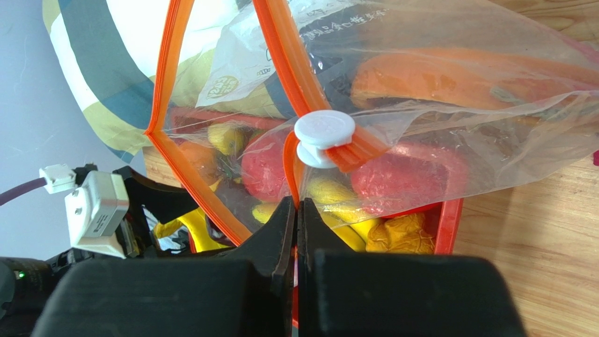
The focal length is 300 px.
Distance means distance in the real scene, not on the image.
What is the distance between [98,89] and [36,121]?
0.32 m

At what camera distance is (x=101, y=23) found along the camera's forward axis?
0.39 meters

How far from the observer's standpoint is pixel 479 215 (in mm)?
308

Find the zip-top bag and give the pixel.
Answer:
(492, 140)

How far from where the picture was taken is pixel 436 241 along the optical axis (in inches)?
10.38

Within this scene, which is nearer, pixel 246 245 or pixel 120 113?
pixel 246 245

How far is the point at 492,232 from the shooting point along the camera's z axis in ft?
1.00

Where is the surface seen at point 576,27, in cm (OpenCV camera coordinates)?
(21.6, -10.8, 23.0)

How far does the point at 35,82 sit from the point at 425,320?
0.87 metres

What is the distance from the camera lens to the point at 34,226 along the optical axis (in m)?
0.69

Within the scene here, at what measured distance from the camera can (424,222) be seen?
0.30 m

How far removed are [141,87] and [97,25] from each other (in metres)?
0.09

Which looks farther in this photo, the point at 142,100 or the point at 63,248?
the point at 63,248

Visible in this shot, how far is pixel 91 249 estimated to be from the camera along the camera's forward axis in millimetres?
245

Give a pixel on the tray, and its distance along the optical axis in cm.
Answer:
[449,224], 25.1 cm

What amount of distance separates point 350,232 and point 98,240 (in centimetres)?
24.4

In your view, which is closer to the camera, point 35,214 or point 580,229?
point 580,229

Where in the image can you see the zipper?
[278,53]

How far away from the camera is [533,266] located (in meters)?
0.29

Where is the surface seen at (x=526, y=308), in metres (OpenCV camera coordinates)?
(0.233, 0.142, 0.302)
